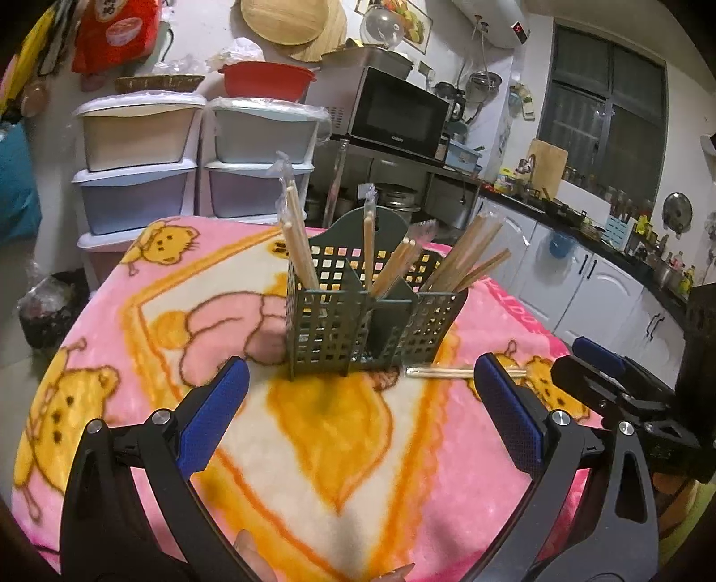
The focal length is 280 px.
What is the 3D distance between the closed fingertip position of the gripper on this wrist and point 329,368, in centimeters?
15.7

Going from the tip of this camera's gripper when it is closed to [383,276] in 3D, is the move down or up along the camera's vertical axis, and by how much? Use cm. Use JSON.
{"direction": "up", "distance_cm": 4.2}

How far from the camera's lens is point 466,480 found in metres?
0.189

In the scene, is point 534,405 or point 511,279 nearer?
point 534,405

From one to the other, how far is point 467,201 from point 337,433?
68.40 inches

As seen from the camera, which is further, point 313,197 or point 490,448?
point 313,197

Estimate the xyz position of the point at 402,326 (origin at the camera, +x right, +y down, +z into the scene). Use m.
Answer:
(0.045, 0.041, 0.272)

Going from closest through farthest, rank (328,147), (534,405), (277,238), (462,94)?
1. (534,405)
2. (277,238)
3. (328,147)
4. (462,94)

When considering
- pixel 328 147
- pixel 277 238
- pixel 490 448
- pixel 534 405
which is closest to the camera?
pixel 534 405

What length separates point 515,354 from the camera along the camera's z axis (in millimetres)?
372

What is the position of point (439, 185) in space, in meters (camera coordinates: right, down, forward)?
(0.571, -0.696, 1.772)

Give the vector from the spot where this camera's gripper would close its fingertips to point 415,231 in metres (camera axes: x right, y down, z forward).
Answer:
(0.038, -0.069, 0.043)

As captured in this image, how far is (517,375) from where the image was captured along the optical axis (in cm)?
32.5

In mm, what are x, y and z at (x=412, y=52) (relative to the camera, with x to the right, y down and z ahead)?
(313, -1317, 1121)

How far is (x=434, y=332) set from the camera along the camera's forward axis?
298 millimetres

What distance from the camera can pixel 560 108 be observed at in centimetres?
148.7

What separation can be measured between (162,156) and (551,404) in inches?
35.58

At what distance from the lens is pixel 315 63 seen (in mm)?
849

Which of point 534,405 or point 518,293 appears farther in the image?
point 518,293

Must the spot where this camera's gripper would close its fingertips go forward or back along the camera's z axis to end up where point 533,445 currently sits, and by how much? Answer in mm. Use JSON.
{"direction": "back", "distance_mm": 72}

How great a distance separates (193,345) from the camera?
10.26 inches

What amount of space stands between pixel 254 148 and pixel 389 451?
0.718 m

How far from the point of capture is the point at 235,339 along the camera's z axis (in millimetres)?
287

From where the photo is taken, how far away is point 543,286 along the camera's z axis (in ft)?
4.662

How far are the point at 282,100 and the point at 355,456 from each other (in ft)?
2.514

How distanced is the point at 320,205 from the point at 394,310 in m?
0.933

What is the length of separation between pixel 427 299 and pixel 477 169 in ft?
5.712
